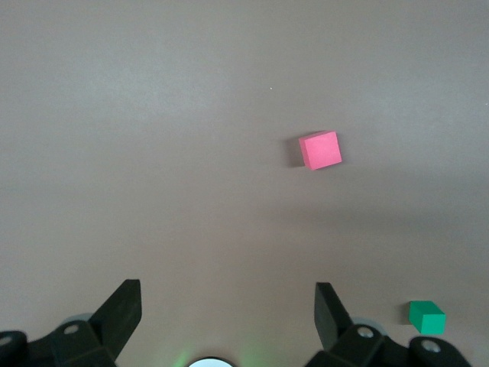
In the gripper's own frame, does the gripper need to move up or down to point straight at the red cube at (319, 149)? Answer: Up.
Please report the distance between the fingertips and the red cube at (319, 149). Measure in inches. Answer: 17.0 in.
